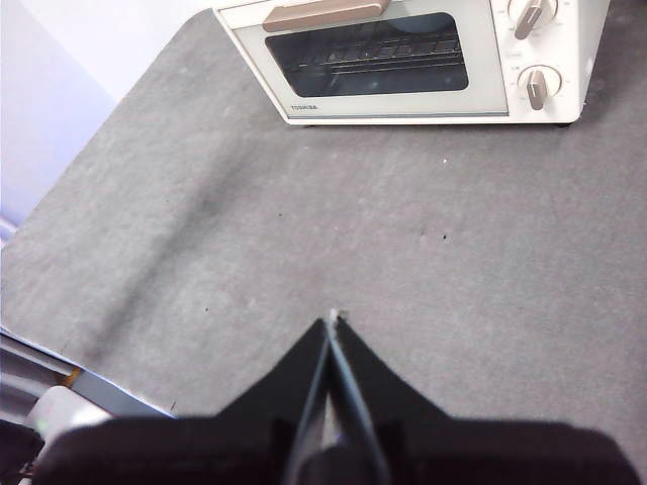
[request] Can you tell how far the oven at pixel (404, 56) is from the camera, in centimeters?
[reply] Approximately 46.3 cm.
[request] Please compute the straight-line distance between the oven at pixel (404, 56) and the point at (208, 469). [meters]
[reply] Approximately 0.471 m.
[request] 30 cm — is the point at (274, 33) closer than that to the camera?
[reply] No.
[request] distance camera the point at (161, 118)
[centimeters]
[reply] Approximately 84.2 cm.
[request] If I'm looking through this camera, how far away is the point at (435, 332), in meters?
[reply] Approximately 0.410 m.
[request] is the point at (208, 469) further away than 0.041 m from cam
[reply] Yes.
